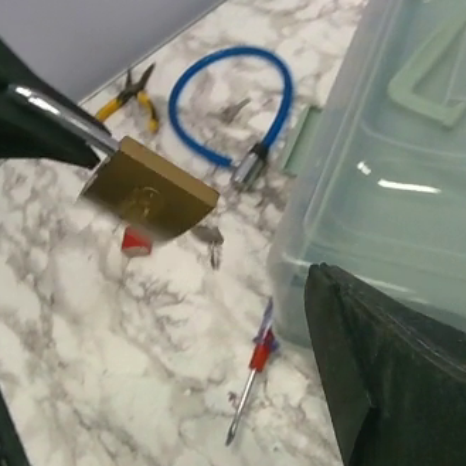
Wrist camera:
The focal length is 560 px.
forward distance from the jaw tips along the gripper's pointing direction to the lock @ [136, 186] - 0.089 metres
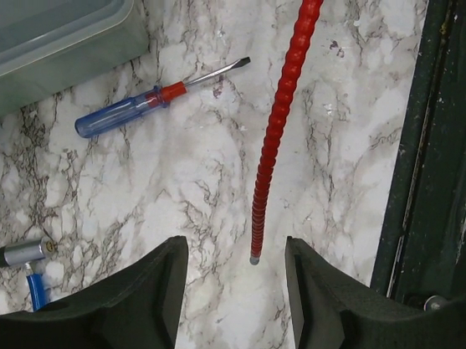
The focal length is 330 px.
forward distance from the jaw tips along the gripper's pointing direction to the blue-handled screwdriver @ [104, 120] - 0.199 metres
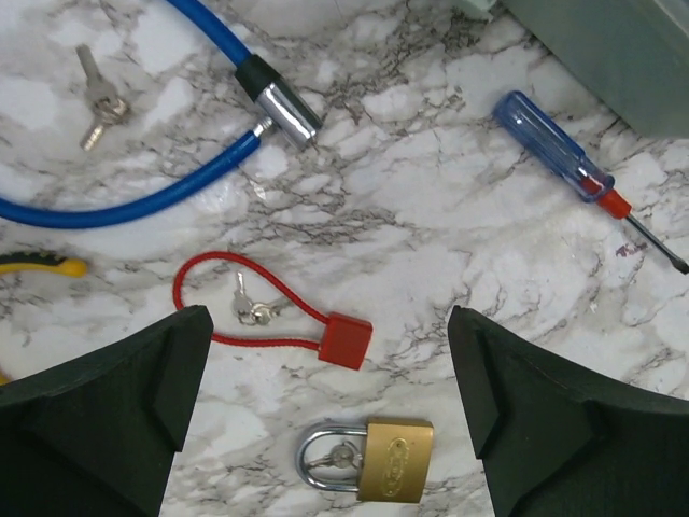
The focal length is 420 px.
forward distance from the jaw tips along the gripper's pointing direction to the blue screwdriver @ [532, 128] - 0.165 metres
